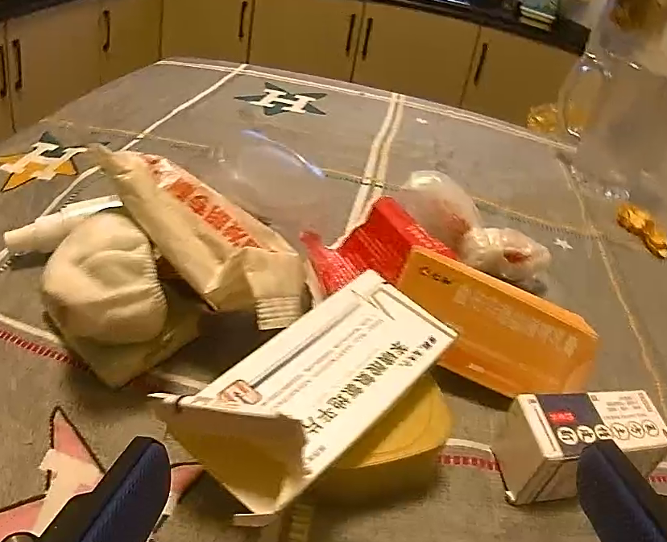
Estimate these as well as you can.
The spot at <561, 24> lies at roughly 1.52 m from the camera.
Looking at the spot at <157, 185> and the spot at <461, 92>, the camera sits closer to the spot at <157, 185>.
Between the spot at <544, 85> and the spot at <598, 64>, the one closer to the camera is the spot at <598, 64>.
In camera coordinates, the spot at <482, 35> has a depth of 1.37 m.
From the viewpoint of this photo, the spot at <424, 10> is 1.37 m away.
